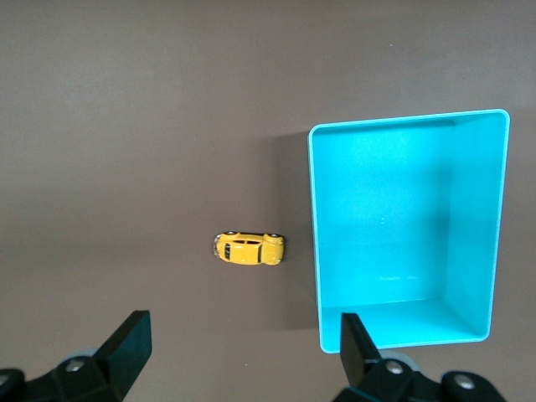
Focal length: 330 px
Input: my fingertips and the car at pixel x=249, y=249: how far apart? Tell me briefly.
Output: Approximately 332mm.
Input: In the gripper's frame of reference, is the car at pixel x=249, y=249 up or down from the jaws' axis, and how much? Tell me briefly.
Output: The gripper should go 50mm down.
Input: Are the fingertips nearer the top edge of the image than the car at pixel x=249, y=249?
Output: No.
